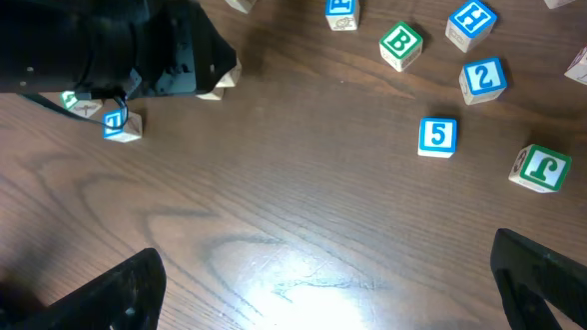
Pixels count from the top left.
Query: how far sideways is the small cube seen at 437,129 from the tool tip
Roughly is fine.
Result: 10cm to the right
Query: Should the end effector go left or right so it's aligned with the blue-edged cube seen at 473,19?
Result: Right
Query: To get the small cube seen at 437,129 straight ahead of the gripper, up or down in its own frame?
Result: Down
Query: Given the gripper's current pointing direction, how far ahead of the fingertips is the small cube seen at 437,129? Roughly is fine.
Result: 19cm
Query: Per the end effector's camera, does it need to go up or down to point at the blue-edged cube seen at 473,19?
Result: Up
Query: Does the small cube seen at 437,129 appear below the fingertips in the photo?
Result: No
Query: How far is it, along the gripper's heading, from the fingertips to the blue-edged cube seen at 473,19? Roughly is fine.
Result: 24cm
